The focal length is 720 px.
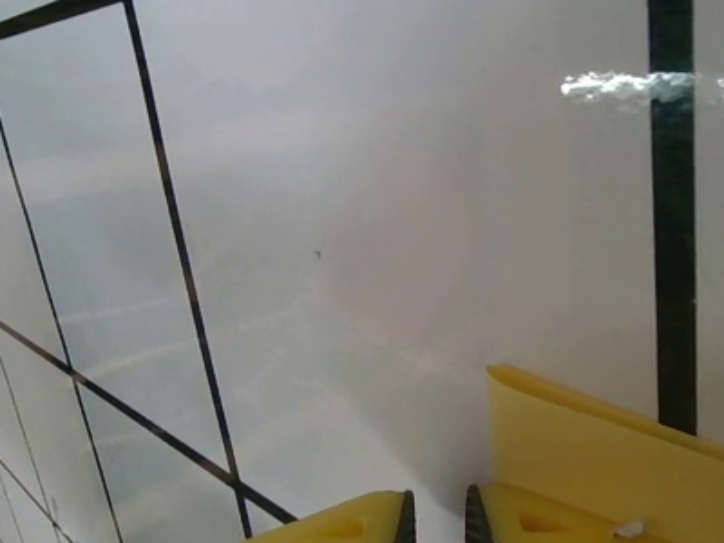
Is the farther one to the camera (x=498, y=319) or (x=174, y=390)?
(x=174, y=390)

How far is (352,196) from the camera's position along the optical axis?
3.73 inches

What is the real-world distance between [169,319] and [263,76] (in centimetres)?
7.1

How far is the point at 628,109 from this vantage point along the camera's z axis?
0.198 ft

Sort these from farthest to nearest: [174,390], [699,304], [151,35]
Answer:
[174,390] > [151,35] > [699,304]

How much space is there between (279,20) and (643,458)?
70mm

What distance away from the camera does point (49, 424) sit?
0.915ft

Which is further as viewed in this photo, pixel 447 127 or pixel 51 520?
pixel 51 520

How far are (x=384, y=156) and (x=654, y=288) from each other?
37 millimetres

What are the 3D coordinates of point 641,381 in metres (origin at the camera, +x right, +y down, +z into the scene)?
(0.027, 0.011, 0.068)

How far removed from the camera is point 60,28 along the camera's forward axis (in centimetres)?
15.4

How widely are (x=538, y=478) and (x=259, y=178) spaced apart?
0.06 m

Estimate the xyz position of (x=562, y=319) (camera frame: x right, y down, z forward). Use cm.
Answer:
(2.1, 0.5, 7.3)

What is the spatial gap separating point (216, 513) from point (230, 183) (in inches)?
3.49

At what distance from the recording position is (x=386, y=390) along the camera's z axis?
102 millimetres

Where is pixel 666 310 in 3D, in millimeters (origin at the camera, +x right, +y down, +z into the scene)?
(28, 4, 63)

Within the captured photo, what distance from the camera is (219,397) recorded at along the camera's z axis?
148mm

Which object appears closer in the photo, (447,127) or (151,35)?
(447,127)

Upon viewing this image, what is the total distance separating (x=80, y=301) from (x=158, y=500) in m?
0.06

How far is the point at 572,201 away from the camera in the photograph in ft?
0.22

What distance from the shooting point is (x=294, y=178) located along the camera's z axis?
10.4 centimetres

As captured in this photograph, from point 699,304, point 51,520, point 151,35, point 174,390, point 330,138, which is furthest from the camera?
point 51,520

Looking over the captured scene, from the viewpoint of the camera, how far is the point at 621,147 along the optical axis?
0.06 meters
